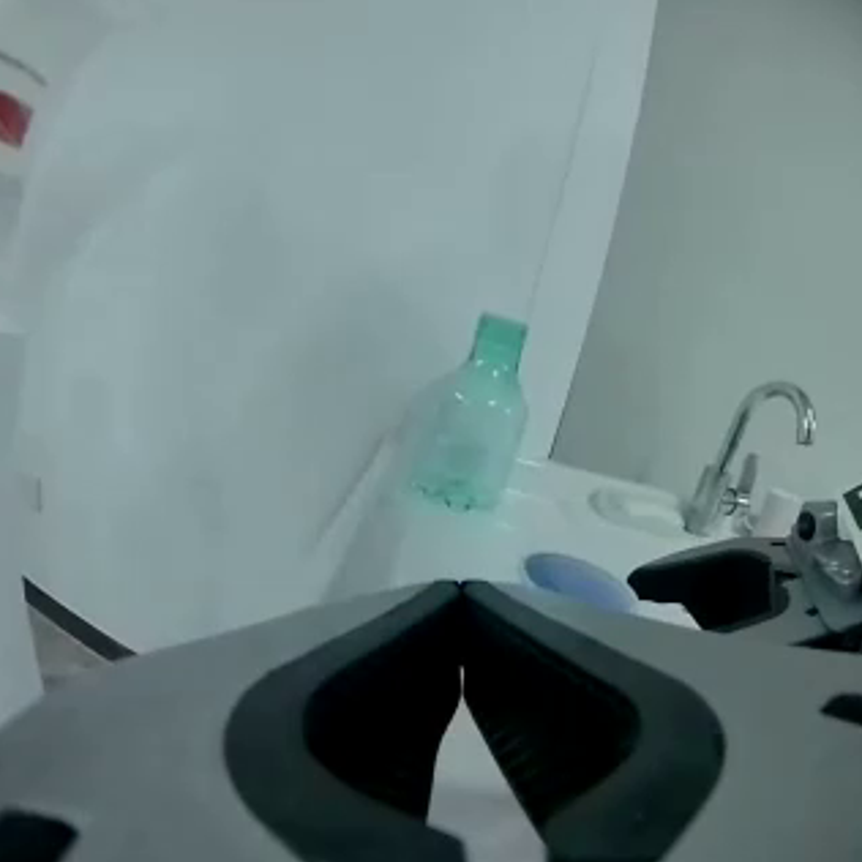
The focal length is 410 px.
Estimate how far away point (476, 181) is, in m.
0.622
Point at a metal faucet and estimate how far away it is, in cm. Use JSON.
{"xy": [713, 497], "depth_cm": 57.4}
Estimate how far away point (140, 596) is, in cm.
72.0
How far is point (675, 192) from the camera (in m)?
0.726
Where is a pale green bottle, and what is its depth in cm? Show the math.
Location: (465, 446)
Opposite edges: (433, 398), (523, 428)
Span in the image = √((523 − 433)² + (428 − 398)²) = 95 px
True span ≈ 11.7 cm
Distance from the camera = focal length × true span ÷ span in the image = 410 × 11.7 ÷ 95 = 50.5 cm
